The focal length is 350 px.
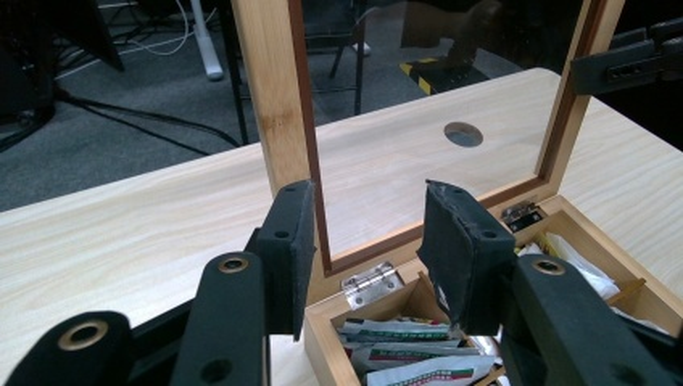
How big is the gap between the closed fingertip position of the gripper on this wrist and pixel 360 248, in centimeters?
11.1

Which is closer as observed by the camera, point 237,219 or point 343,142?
point 343,142

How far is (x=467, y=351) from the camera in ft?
0.627

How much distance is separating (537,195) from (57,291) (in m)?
0.392

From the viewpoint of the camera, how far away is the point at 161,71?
1.585m

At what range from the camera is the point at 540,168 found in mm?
270

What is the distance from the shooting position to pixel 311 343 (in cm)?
22.3

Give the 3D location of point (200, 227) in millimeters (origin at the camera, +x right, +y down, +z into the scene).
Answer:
(-133, 32, 329)

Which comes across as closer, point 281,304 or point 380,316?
point 281,304

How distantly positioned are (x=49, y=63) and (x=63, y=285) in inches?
62.65

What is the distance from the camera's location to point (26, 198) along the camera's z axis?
42.78 inches

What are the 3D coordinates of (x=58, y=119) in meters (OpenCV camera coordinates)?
(-1.080, -0.281, 1.324)

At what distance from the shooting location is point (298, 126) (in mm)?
153

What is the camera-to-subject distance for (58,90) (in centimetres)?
140.1

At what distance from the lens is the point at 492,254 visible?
0.206 ft

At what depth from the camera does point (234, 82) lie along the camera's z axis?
114.3cm

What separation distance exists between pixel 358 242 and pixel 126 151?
1.298 m

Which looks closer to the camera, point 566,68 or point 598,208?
point 566,68

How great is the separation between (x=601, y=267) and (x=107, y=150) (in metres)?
1.442

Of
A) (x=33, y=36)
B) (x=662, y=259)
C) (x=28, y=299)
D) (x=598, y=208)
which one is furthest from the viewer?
(x=33, y=36)

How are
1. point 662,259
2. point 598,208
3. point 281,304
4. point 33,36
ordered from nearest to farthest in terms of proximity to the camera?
point 281,304 < point 662,259 < point 598,208 < point 33,36

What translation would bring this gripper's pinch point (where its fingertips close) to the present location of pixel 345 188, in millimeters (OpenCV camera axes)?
(-7, -10, 81)

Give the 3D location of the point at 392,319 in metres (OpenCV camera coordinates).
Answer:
(0.036, 0.089, 0.248)

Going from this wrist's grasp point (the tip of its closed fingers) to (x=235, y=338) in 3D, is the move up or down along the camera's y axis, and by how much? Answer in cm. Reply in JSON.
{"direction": "down", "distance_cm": 1.6}

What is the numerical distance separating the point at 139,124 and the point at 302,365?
137.7 centimetres

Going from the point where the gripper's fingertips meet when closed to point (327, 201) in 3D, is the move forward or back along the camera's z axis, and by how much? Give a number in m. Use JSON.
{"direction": "forward", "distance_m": 0.077}

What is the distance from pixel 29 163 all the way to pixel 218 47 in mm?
941
